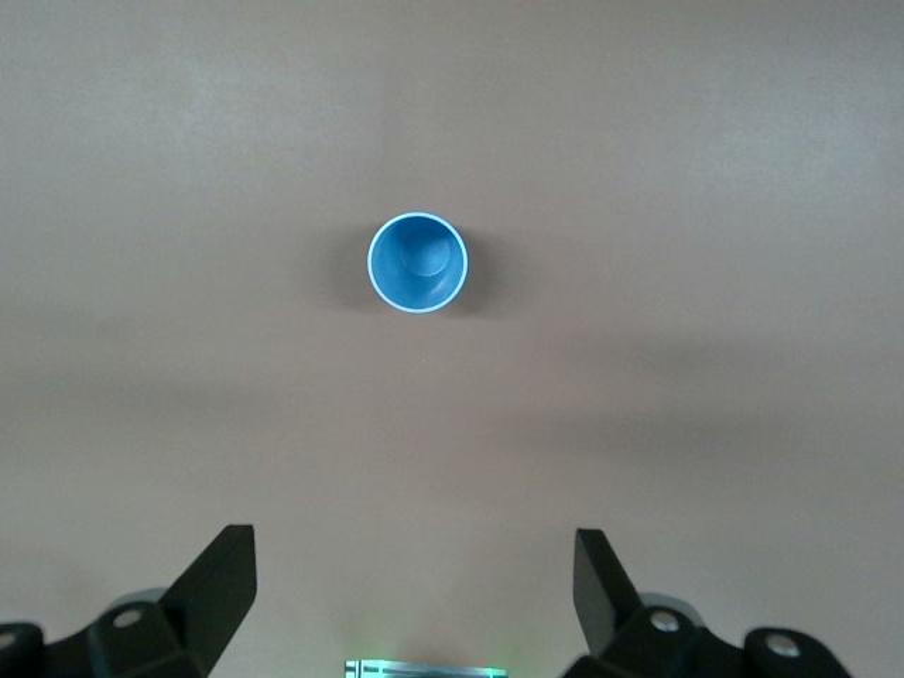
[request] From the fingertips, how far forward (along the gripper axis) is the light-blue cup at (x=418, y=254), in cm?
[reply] About 37.8 centimeters along the axis.
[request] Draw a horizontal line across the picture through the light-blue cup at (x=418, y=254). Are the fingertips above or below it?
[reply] The fingertips appear below the light-blue cup at (x=418, y=254) in the picture.
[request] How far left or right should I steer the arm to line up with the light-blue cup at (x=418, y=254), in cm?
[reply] For the light-blue cup at (x=418, y=254): 2.1 centimeters to the left.
